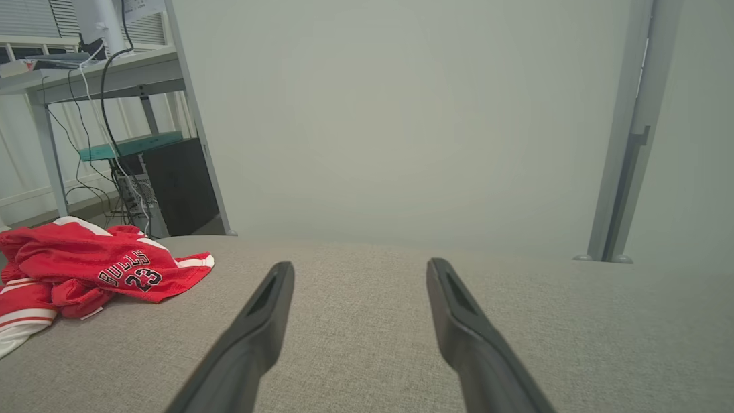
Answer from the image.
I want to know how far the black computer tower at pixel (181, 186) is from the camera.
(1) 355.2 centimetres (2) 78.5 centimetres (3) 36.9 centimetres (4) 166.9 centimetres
4
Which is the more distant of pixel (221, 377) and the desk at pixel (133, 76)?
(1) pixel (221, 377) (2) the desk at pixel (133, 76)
2
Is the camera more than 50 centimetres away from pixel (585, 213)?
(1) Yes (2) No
1
